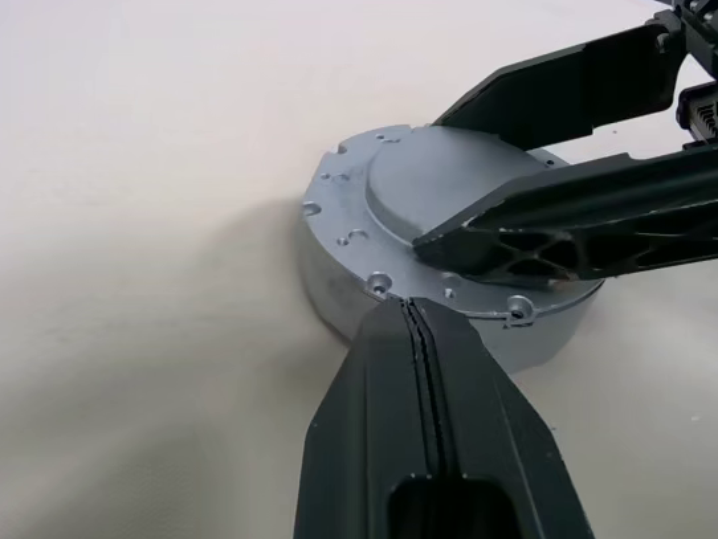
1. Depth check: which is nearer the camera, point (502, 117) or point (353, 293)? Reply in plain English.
Of point (353, 293) and point (502, 117), the one nearer the lens is point (353, 293).
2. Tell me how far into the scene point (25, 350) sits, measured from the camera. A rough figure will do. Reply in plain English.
In camera coordinates, point (25, 350) has a depth of 5 inches.
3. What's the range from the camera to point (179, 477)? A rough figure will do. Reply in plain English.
Measured from the camera, point (179, 477) is 4 inches away.
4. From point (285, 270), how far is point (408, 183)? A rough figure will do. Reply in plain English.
The straight-line distance between point (285, 270) and point (408, 183) is 2 inches.
